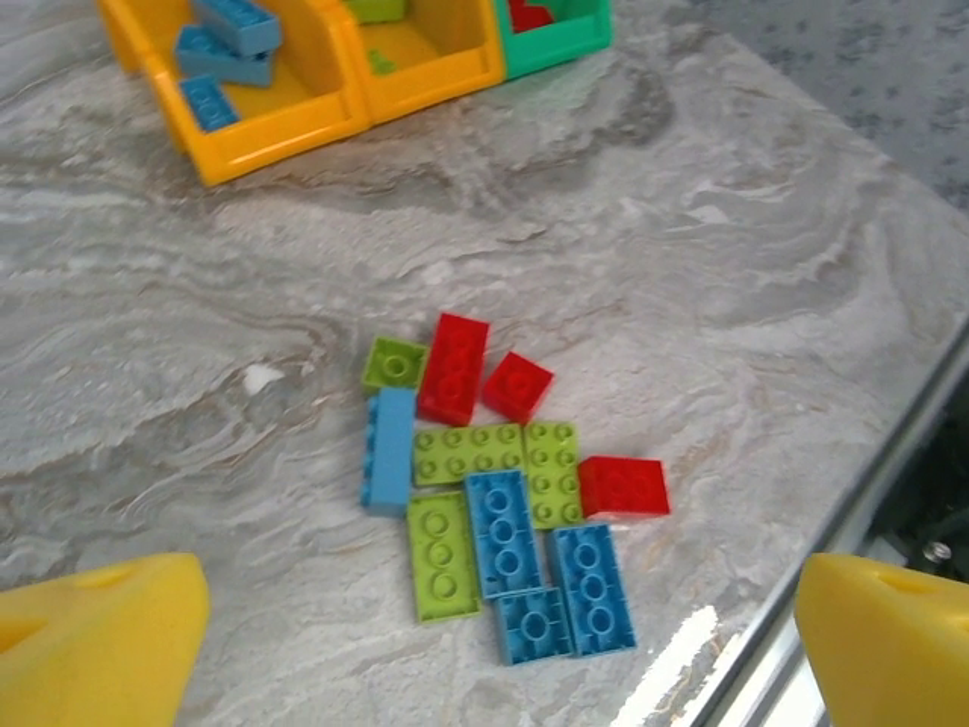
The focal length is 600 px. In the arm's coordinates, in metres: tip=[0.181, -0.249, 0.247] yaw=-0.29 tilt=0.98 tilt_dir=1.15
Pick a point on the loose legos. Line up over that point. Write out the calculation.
Loose legos: at (500, 500)
Going straight down, the gripper lands at: (407, 664)
Error right in the image: about 0.043 m
Error up in the image: about 0.080 m
Image right, in the arm's axes = (cos(yaw), sin(yaw)) = (cos(-0.29), sin(-0.29)) = (0.958, -0.286)
Image up, in the arm's axes = (-sin(yaw), cos(yaw)) = (0.286, 0.958)
Move = error right * image right + error up * image up = 0.043 * (0.958, -0.286) + 0.080 * (0.286, 0.958) = (0.064, 0.064) m
Target = tip + move = (0.181, -0.249) + (0.064, 0.064) = (0.245, -0.185) m
Distance to move = sqrt(0.064^2 + 0.064^2) = 0.091 m
Lined up to begin with (within 0.02 m)? 0.091 >= 0.02, so no
